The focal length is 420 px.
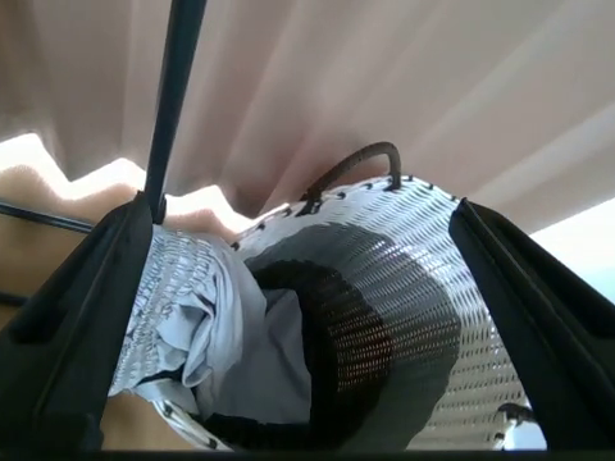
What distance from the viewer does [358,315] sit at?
2.800 feet

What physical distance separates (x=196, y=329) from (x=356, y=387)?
1.819ft

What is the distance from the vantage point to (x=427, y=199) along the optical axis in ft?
1.98

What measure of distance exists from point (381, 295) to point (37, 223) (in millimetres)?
653

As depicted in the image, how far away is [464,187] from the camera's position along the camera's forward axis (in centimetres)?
76.6

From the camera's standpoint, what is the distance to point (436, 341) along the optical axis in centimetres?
71.9

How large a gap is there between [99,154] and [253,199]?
32.9 centimetres

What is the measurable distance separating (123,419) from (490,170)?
2.544 ft

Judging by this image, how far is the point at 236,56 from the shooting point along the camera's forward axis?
570mm

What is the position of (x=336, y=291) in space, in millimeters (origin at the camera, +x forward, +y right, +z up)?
(854, 58, -124)

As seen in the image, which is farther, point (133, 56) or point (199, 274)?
point (133, 56)

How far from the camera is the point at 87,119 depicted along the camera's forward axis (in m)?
0.72

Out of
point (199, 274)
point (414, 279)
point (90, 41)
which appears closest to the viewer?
point (199, 274)

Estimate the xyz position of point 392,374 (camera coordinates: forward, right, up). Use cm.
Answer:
(76.4, 15.3, -26.1)

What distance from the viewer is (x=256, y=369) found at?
78.2 cm

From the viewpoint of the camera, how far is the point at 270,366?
0.79 m

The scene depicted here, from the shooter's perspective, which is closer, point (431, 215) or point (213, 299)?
point (213, 299)

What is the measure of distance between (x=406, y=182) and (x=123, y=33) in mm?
437

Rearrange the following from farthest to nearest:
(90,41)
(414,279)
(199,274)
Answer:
(414,279)
(90,41)
(199,274)

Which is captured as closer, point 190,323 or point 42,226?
point 190,323

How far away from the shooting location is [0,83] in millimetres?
619

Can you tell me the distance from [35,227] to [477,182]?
2.615 ft

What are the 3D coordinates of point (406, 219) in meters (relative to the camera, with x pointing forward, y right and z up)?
(0.658, 0.152, 0.016)
